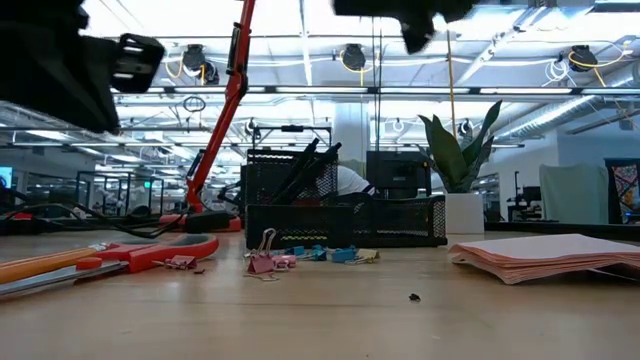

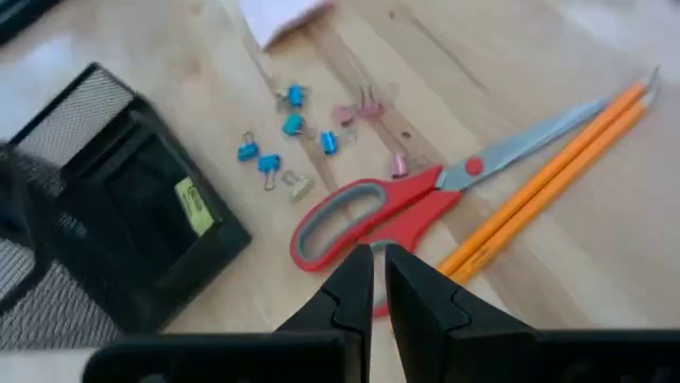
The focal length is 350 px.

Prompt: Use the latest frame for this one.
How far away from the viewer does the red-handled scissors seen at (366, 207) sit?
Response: 215 mm

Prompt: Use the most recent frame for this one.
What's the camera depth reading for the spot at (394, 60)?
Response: 250 mm

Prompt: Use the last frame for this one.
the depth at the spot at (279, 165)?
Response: 248 mm

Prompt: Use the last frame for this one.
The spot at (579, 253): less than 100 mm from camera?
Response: no

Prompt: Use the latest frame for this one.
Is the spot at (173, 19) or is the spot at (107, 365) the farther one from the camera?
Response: the spot at (173, 19)

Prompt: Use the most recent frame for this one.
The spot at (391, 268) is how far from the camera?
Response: 91 mm

